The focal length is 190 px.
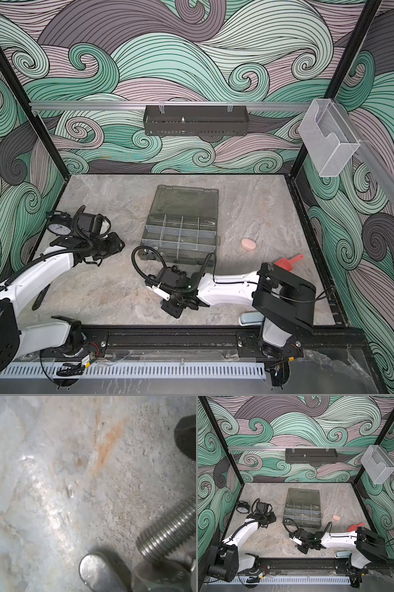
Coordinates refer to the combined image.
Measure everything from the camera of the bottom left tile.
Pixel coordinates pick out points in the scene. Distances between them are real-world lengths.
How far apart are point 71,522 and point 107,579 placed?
3.3cm

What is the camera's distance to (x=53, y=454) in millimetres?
105

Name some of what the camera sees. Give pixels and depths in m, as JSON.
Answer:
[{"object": "silver wing nut", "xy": [97, 573], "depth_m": 0.095}]

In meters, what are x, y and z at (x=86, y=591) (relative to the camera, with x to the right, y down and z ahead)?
(-0.006, 0.049, 0.104)

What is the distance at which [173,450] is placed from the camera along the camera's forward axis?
0.097 m

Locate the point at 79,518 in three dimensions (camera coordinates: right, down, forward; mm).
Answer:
(-9, 12, 104)

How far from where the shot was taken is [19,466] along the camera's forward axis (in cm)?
10.8

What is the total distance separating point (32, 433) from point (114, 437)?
45mm

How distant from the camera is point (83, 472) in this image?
4.07 inches

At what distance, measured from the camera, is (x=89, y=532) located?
4.06 inches

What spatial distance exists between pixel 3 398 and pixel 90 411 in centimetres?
4.9

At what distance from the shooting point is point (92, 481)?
0.103m

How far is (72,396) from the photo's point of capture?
0.340 ft

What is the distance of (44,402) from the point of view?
0.106 metres

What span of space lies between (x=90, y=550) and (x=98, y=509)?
0.070 ft
